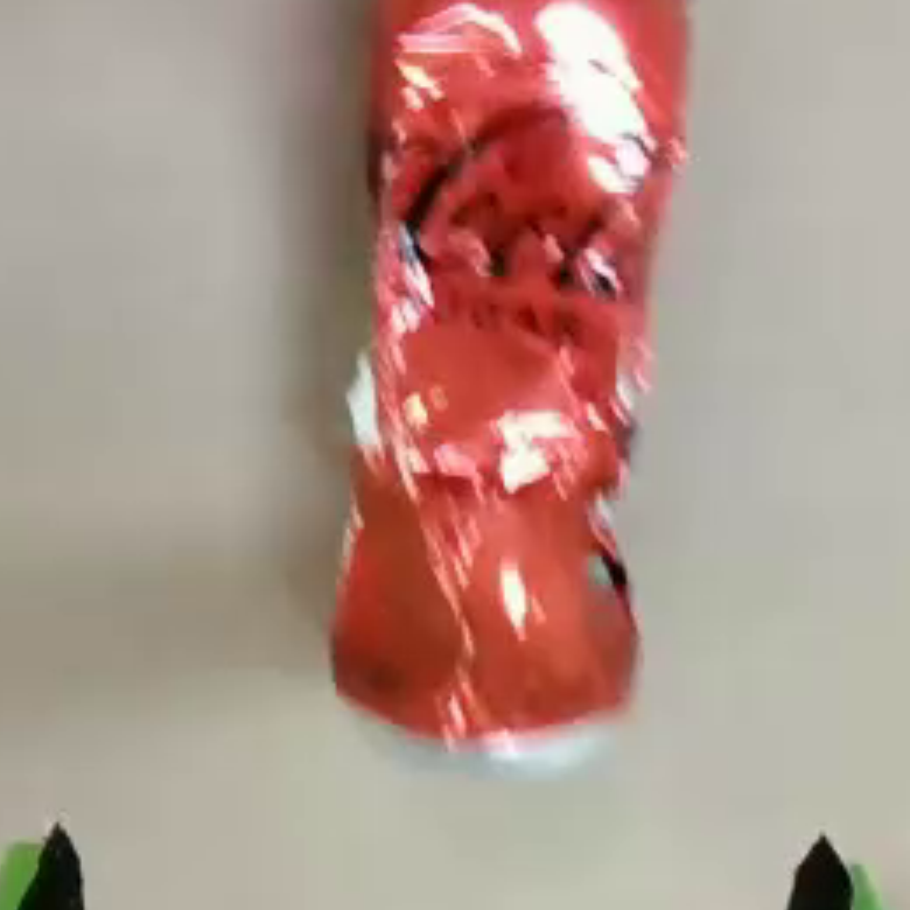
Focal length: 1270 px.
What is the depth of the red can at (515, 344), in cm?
19.5
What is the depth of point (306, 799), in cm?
24.5
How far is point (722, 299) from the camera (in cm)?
23.9
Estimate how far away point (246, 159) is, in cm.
20.7
